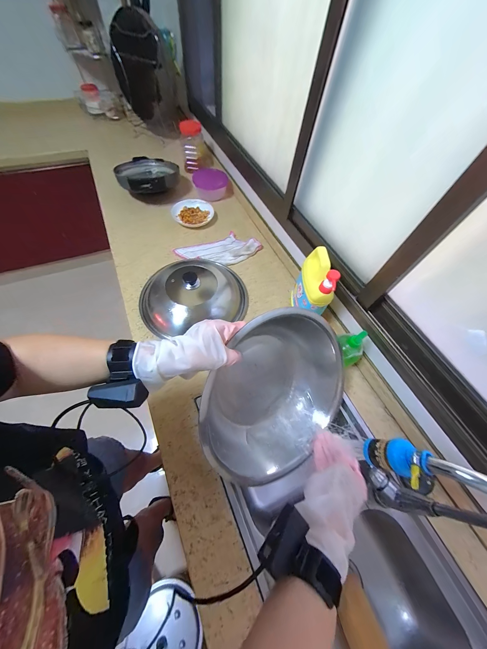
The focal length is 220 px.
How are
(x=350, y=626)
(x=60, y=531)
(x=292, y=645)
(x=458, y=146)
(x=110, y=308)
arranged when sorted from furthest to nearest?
(x=110, y=308) > (x=458, y=146) > (x=350, y=626) > (x=60, y=531) > (x=292, y=645)

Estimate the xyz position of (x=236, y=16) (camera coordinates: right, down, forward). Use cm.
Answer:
(-2.2, -98.7, 71.0)

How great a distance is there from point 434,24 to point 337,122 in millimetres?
209

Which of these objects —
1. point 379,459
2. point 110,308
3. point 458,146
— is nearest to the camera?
point 379,459

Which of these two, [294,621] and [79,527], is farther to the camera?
[79,527]

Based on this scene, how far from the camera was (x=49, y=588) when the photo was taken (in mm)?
198

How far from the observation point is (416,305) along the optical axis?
0.541 metres

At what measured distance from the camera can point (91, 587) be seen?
0.268 metres

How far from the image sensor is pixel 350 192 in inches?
27.20

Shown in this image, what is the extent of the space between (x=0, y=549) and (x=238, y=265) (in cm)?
79.7

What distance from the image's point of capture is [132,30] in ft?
3.147

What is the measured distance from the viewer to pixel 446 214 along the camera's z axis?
37.9 cm

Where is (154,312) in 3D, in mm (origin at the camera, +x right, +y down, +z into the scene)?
(-300, -40, 748)

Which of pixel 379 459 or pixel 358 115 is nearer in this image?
pixel 379 459

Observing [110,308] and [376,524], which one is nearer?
[376,524]

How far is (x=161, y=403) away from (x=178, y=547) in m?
0.899

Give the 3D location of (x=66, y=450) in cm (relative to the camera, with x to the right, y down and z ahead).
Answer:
(-26.4, 18.7, 33.0)

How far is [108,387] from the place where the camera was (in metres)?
0.293

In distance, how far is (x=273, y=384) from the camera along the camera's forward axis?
22.63 inches

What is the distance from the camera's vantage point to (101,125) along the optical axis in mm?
1233

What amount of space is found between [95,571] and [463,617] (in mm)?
755

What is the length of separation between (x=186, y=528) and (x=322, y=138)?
3.236 ft

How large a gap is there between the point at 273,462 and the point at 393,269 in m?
0.514
